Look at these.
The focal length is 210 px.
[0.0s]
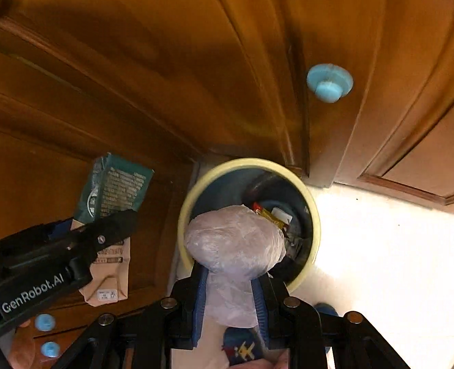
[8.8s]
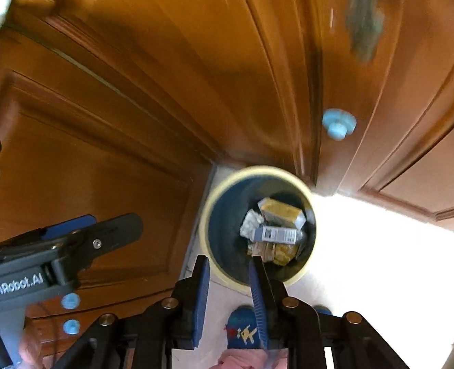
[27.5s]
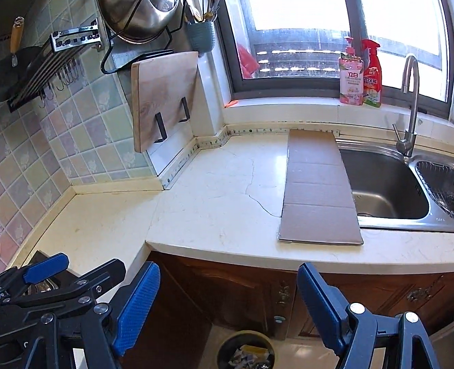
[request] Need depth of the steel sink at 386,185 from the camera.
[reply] 81.8 cm
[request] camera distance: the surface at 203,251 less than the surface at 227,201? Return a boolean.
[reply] True
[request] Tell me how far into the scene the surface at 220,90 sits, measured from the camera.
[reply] 94.9 cm
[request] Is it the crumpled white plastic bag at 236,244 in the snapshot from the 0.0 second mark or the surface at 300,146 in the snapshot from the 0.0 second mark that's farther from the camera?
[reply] The surface at 300,146 in the snapshot from the 0.0 second mark
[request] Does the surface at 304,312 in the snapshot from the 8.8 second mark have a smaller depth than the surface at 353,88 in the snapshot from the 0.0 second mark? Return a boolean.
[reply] True
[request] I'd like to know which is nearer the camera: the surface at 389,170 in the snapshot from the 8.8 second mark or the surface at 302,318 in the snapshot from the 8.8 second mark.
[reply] The surface at 302,318 in the snapshot from the 8.8 second mark
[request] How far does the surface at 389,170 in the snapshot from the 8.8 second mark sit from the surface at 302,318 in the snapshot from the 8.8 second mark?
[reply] 40.2 cm
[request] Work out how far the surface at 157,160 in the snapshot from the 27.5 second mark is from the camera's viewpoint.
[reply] 74.3 cm
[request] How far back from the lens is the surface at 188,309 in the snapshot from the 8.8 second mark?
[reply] 7.7 cm
